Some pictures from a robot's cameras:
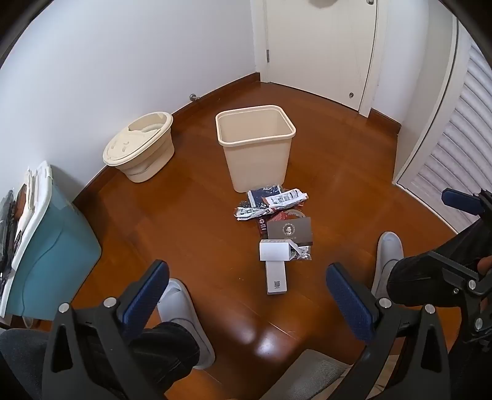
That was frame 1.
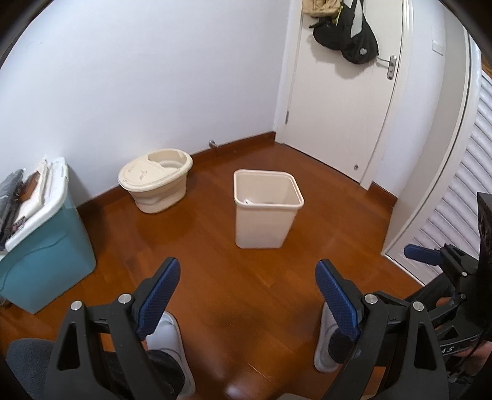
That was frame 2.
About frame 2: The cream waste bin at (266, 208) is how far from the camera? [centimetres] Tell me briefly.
62.2 cm, roughly.
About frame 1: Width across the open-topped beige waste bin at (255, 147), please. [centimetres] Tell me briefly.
About 21.1 cm.
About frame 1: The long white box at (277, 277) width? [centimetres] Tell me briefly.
roughly 5.8 cm
